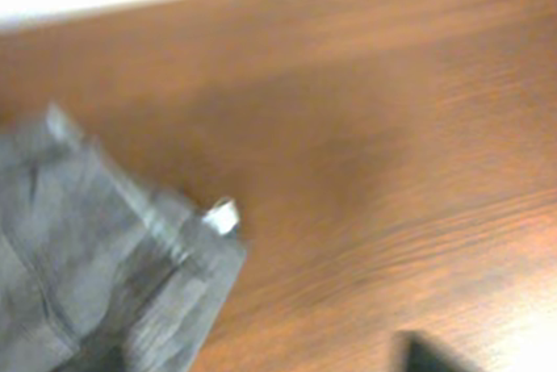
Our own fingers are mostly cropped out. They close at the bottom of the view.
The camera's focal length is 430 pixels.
<question>how far ahead of the gripper tips is the grey garment located at (41, 274) along its axis
Give it in inches. Reply in plain English.</question>
<answer>In the gripper's forward direction, the gap from the tips to the grey garment located at (41, 274) measures 7.9 in.</answer>
<question>Horizontal alignment with the grey garment located at (41, 274) requires moving which way, left or right? Reply in plain English.</question>
<answer>Compared with the jaws, the grey garment located at (41, 274) is off to the left.</answer>
